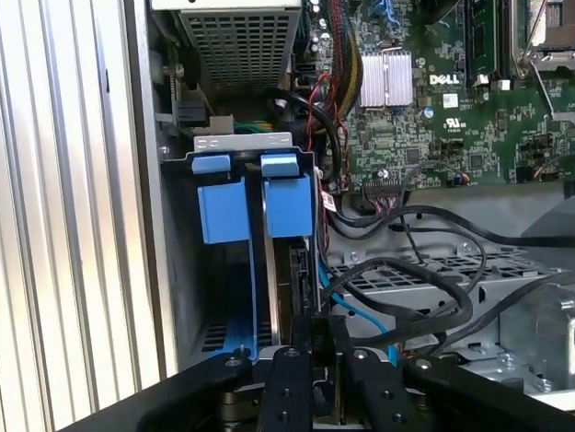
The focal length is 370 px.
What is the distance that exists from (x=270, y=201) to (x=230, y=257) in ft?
0.525

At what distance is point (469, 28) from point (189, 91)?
251mm

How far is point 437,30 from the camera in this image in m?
0.305

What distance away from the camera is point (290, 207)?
6.51 inches

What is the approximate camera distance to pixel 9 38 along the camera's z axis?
0.296 meters

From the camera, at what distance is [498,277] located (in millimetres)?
245

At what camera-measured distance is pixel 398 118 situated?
0.307 meters

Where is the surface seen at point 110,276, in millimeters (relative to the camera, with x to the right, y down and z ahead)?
(-153, 53, 314)

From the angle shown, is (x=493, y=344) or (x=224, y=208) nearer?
(x=224, y=208)

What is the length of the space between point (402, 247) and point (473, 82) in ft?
0.496

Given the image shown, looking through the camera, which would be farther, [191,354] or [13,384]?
[13,384]

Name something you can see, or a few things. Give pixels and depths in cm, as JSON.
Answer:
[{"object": "silver heat sink", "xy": [385, 76], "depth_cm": 29.9}]

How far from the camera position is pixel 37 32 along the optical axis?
11.74 inches

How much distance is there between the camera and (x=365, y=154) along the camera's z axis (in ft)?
1.004

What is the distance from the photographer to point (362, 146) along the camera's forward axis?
0.305 meters

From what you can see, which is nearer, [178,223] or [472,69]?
[178,223]

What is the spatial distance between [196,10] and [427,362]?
0.514ft

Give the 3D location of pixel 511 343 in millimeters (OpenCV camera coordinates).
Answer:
(144, 82, 230)
